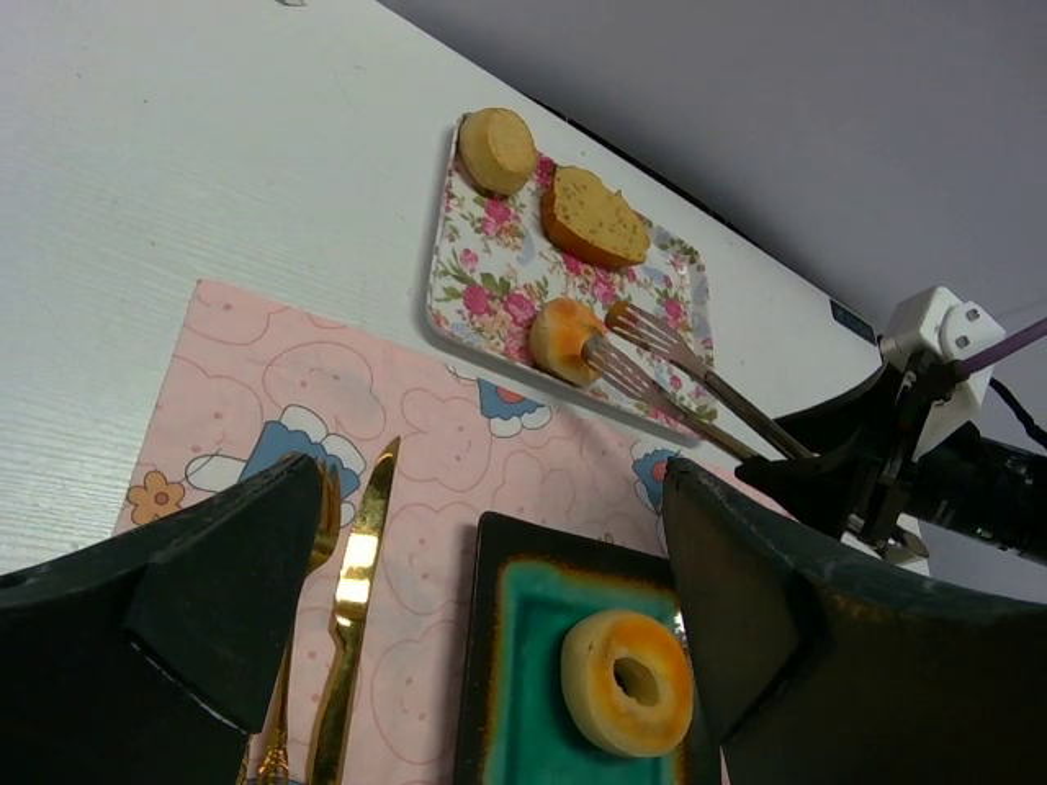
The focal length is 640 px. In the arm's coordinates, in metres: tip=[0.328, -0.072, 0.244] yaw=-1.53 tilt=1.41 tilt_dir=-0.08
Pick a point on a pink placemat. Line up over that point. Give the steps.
Pink placemat: at (270, 380)
Going straight down, the gripper lands at: (224, 604)
Offset right in the image ≈ -0.001 m
Offset up in the image ≈ 0.123 m
Image right, in the arm's axes = (cos(yaw), sin(yaw)) = (cos(-1.53), sin(-1.53)) = (0.041, -0.999)
Image up, in the arm's axes = (-sin(yaw), cos(yaw)) = (0.999, 0.041)
Move = offset right × image right + offset up × image up = -0.001 × (0.041, -0.999) + 0.123 × (0.999, 0.041) = (0.123, 0.006) m
Goal = tip + move = (0.328, -0.072) + (0.123, 0.006) = (0.451, -0.066) m
Length of the move = √(0.123² + 0.006²) = 0.123 m
Lined up to begin with (within 0.02 m)? 0.123 ≥ 0.02, so no
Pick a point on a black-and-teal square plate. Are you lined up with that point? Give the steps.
Black-and-teal square plate: at (543, 579)
Going straight down, the gripper lands at: (224, 604)
Offset right in the image ≈ 0.186 m
Offset up in the image ≈ 0.033 m
Image right, in the arm's axes = (cos(yaw), sin(yaw)) = (cos(-1.53), sin(-1.53)) = (0.041, -0.999)
Image up, in the arm's axes = (-sin(yaw), cos(yaw)) = (0.999, 0.041)
Move = offset right × image right + offset up × image up = 0.186 × (0.041, -0.999) + 0.033 × (0.999, 0.041) = (0.041, -0.184) m
Goal = tip + move = (0.328, -0.072) + (0.041, -0.184) = (0.369, -0.256) m
Length of the move = √(0.041² + (-0.184)²) = 0.189 m
Lined up (within 0.02 m)? 0.189 ≥ 0.02, so no
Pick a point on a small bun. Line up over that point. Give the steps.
Small bun: at (565, 322)
Going straight down, the gripper lands at: (224, 604)
Offset right in the image ≈ 0.183 m
Offset up in the image ≈ 0.213 m
Image right, in the arm's axes = (cos(yaw), sin(yaw)) = (cos(-1.53), sin(-1.53)) = (0.041, -0.999)
Image up, in the arm's axes = (-sin(yaw), cos(yaw)) = (0.999, 0.041)
Move = offset right × image right + offset up × image up = 0.183 × (0.041, -0.999) + 0.213 × (0.999, 0.041) = (0.220, -0.174) m
Goal = tip + move = (0.328, -0.072) + (0.220, -0.174) = (0.548, -0.246) m
Length of the move = √(0.220² + (-0.174)²) = 0.280 m
Lined up to begin with (within 0.02 m)? 0.280 ≥ 0.02, so no
